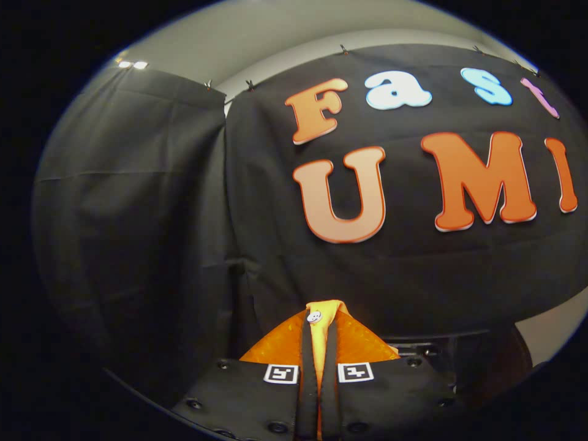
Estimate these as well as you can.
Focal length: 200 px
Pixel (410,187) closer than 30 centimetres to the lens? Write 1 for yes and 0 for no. 0
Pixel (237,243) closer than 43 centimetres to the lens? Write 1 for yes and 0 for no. 0
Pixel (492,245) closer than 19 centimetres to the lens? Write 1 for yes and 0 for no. 0
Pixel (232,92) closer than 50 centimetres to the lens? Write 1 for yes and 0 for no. 0
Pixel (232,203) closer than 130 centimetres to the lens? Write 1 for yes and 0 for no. 1
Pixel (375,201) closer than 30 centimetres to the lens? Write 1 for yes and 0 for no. 0
